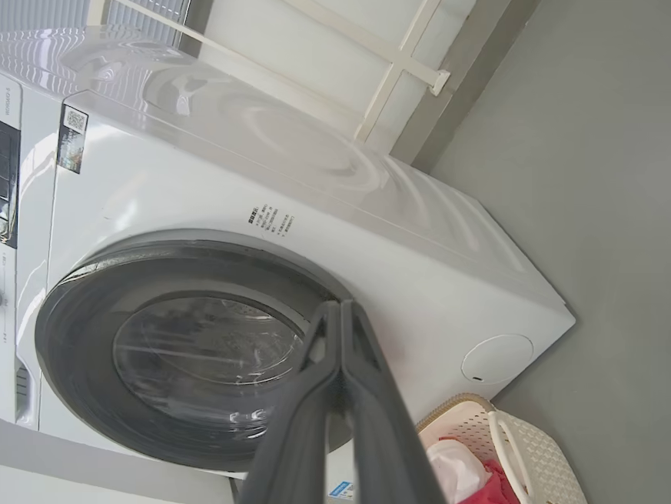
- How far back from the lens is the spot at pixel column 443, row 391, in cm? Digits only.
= 54.2
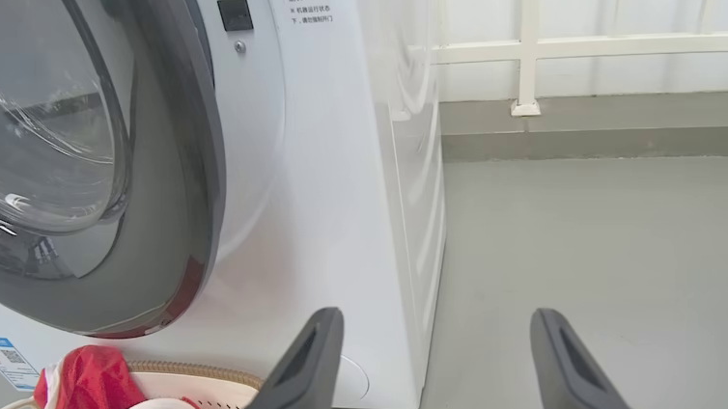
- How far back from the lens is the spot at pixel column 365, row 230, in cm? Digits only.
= 43.1
